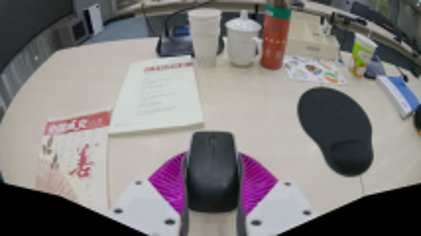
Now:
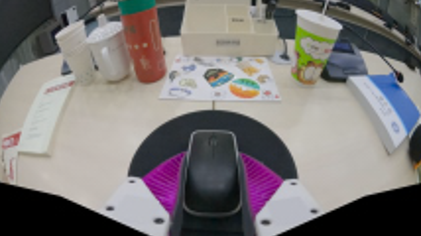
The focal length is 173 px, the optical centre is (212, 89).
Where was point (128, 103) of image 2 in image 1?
[268, 81]
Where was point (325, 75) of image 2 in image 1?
[365, 74]
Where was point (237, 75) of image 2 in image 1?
[323, 70]
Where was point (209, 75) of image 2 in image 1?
[309, 68]
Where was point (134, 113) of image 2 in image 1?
[278, 87]
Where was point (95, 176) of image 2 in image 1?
[275, 129]
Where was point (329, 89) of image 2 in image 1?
[368, 82]
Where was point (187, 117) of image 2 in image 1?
[314, 90]
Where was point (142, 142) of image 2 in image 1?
[298, 103]
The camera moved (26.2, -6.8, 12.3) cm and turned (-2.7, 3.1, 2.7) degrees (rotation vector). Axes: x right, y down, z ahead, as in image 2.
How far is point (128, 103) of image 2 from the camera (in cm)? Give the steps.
In image 1: (268, 81)
Lens distortion: too large to triangulate
Estimated depth ≈ 28.4 cm
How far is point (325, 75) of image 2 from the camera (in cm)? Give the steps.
In image 1: (365, 74)
Lens distortion: too large to triangulate
Estimated depth ≈ 32.3 cm
